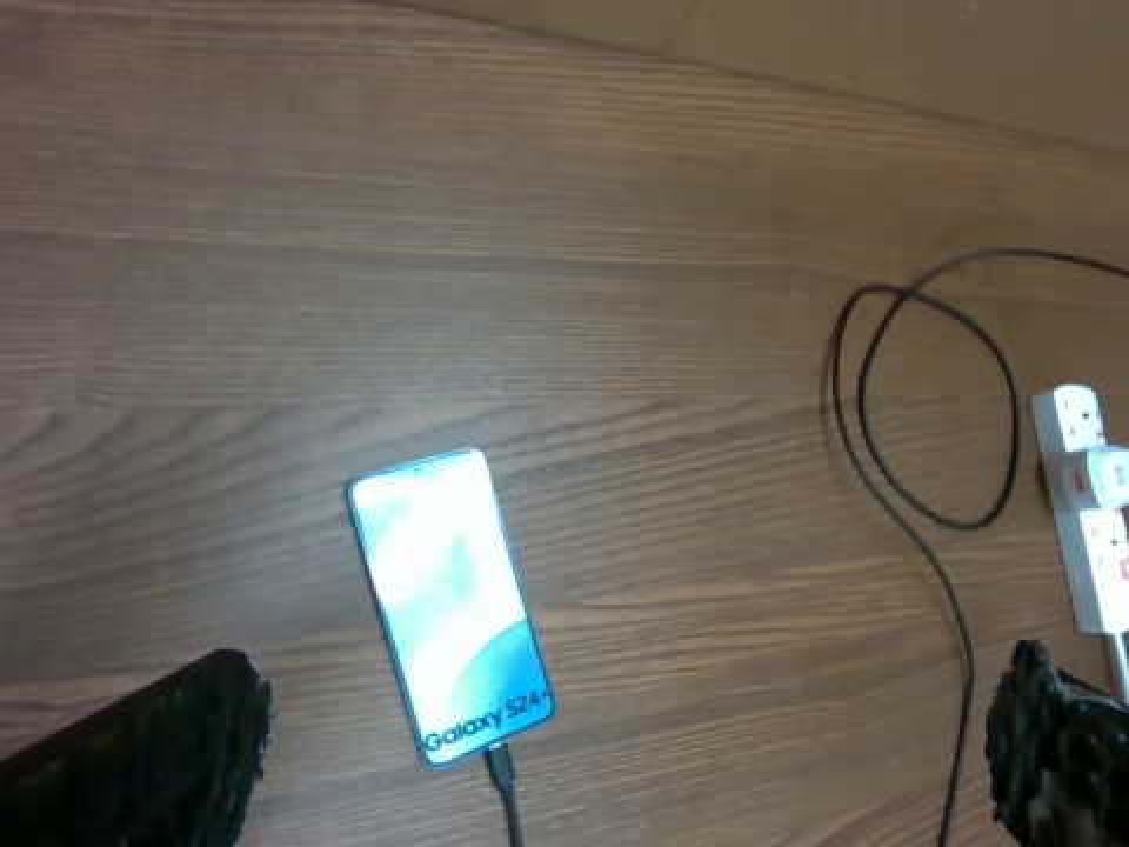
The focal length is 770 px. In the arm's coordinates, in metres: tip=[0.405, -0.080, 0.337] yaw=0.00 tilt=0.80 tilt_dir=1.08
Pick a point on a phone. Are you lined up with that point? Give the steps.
Phone: at (438, 556)
Spot straight below the gripper: (345, 623)
Error right in the image ≈ 0.044 m
Error up in the image ≈ 0.036 m
Image right, in the arm's axes = (cos(yaw), sin(yaw)) = (cos(0.00), sin(0.00)) = (1.000, 0.000)
Image up, in the arm's axes = (-sin(yaw), cos(yaw)) = (0.000, 1.000)
Move = error right × image right + error up × image up = 0.044 × (1.000, 0.000) + 0.036 × (0.000, 1.000) = (0.044, 0.036) m
Goal = tip + move = (0.405, -0.080) + (0.044, 0.036) = (0.449, -0.044) m
Length of the move = √(0.044² + 0.036²) = 0.057 m
Lined up (within 0.02 m)? 0.057 ≥ 0.02, so no
